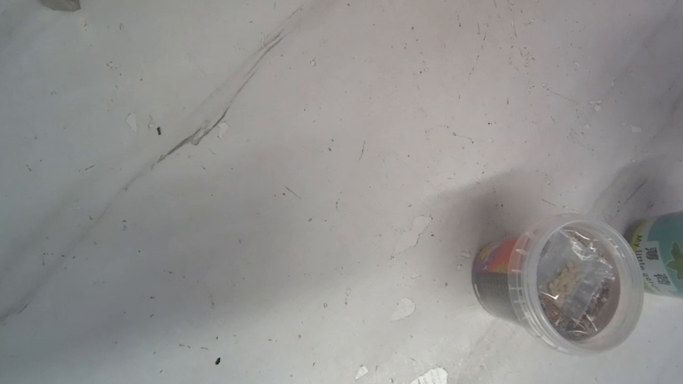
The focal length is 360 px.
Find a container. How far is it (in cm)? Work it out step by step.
Location: (555, 278)
Edge pixels: (532, 332), (595, 220)
Size in pixels = sqrt((595 - 532)**2 + (332 - 220)**2) = 129 px
Real size ~ 6.7 cm
Depth = focal length * real size / size in pixels = 360 * 6.7 / 129 = 18.7 cm
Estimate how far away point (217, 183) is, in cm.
23.2
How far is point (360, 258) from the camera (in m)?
0.239
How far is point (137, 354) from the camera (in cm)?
21.3
